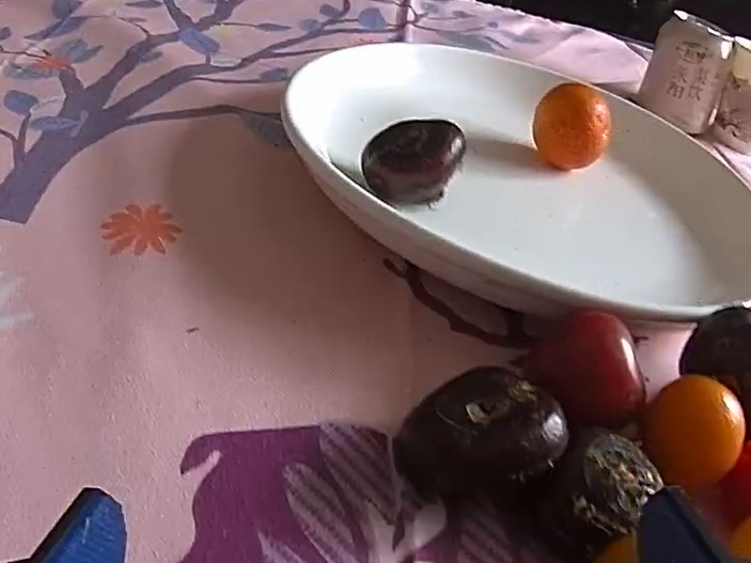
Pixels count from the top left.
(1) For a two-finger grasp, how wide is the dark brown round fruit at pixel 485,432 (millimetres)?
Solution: About 47 millimeters across.
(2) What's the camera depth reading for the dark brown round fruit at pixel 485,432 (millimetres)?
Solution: Its depth is about 170 millimeters.
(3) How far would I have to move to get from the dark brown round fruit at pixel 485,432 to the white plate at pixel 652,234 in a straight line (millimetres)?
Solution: That's roughly 198 millimeters.
